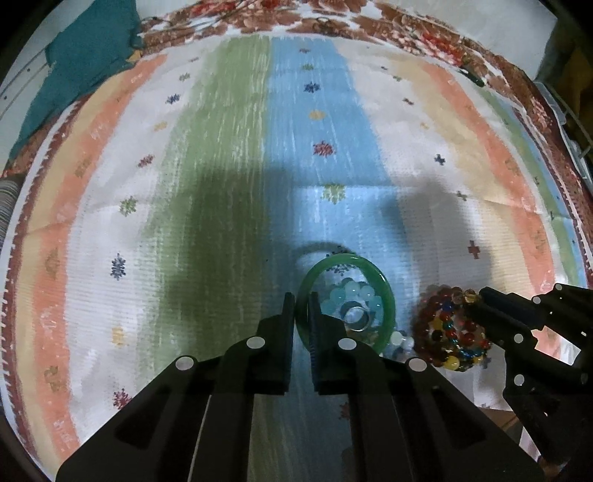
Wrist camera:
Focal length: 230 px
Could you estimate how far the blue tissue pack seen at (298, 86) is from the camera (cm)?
Can't see any blue tissue pack

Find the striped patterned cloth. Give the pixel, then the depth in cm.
(222, 185), 18.5 centimeters

